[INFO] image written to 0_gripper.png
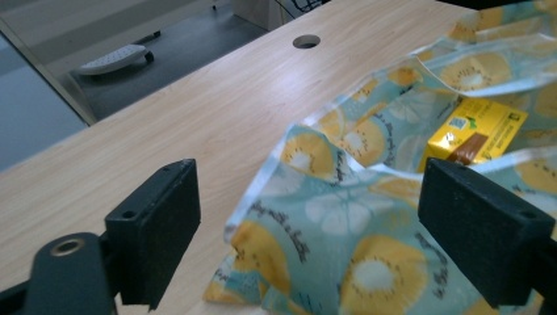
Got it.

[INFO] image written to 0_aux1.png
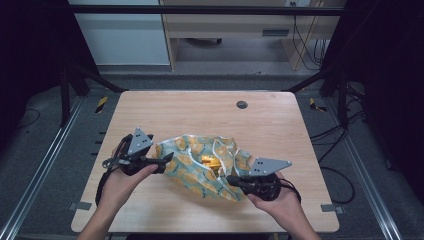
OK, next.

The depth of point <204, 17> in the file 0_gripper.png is 2.01m.
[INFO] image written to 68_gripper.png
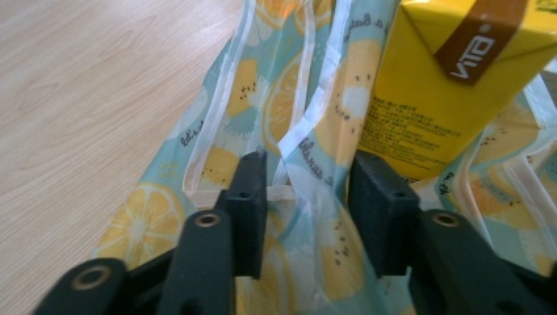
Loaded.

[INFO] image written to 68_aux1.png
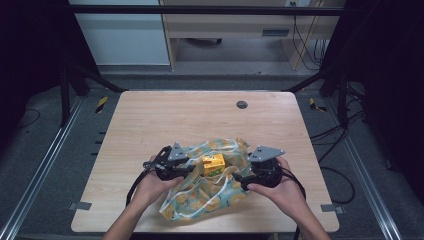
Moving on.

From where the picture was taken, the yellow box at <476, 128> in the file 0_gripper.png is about 0.19m away.
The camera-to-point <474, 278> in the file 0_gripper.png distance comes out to 0.07m.
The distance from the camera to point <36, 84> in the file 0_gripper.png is 1.09m.
